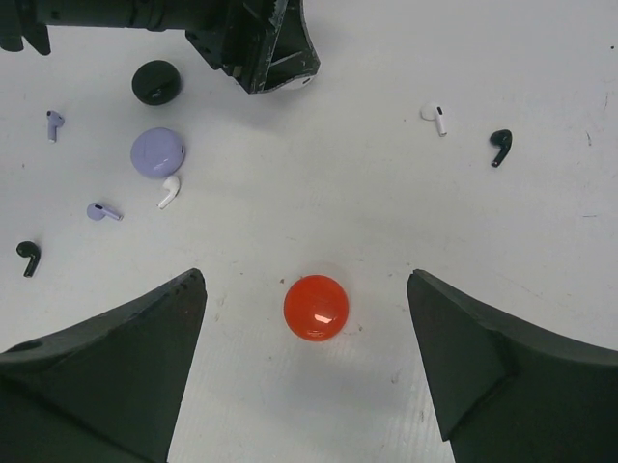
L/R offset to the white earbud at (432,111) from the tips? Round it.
right by 11 cm
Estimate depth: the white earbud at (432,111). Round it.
approx. 33 cm
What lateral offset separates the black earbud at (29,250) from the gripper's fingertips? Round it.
left by 26 cm
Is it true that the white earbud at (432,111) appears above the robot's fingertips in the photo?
yes
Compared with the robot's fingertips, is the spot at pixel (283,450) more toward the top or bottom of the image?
bottom
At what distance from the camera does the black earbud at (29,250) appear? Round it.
approx. 34 cm
